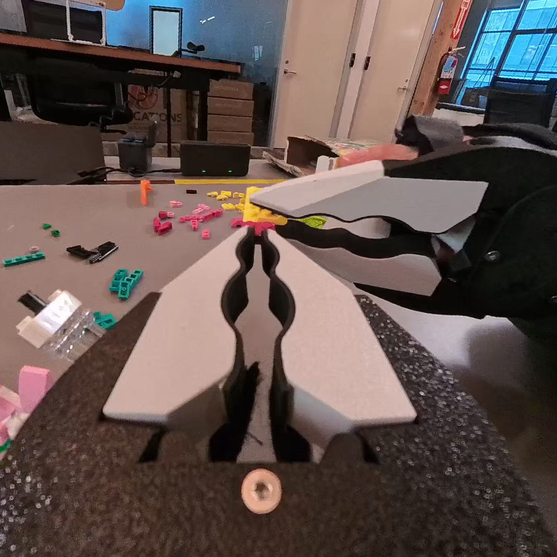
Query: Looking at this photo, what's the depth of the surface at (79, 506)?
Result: 0.048m
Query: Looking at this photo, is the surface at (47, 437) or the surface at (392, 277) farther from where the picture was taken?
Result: the surface at (392, 277)
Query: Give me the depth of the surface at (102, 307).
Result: 0.254m
